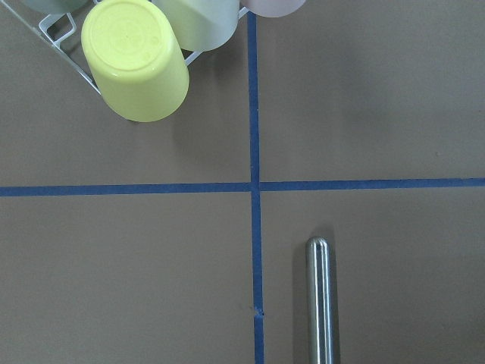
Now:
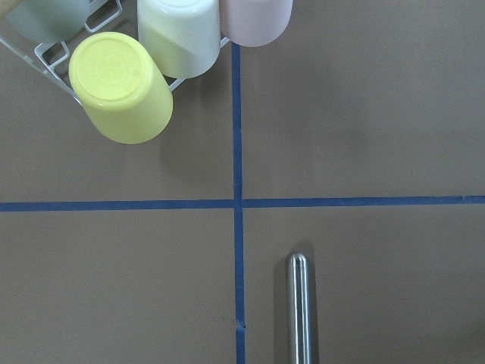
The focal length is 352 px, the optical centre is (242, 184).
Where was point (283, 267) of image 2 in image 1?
[303, 252]
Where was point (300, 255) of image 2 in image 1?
[321, 240]
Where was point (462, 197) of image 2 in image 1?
out of view
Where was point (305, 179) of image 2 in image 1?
[325, 160]
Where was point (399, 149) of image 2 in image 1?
[424, 129]
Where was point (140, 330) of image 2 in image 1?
[155, 318]
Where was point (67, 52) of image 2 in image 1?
[73, 26]
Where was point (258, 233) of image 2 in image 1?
[276, 218]
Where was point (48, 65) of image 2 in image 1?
[54, 41]
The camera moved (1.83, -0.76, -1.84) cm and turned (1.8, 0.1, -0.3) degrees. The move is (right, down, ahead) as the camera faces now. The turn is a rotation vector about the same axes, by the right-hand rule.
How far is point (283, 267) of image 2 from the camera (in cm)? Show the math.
Same point in image 1: (303, 252)
Lens distortion: small
Without the rotation = (303, 252) rotated by (-1.8, -0.1, 0.3) degrees = (302, 264)
Shift in x = 302 − 283 = 19 px
Pixels from centre = 302 − 242 = 60 px
Depth = (focal length × move right − pixels from centre × move ahead) ÷ shift = (352 × 1.83 − 60 × (-1.84)) ÷ 19 = (644.16 − (-110.4)) ÷ 19 = 754.56 ÷ 19 = 39.7 cm
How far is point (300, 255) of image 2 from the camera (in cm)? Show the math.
Same point in image 1: (321, 240)
Lens distortion: small
Without the rotation = (321, 240) rotated by (-1.8, -0.1, 0.3) degrees = (320, 252)
Shift in x = 320 − 300 = 20 px
Pixels from centre = 320 − 242 = 78 px
Depth = (focal length × move right − pixels from centre × move ahead) ÷ shift = (352 × 1.83 − 78 × (-1.84)) ÷ 20 = (644.16 − (-143.52)) ÷ 20 = 787.68 ÷ 20 = 39.4 cm
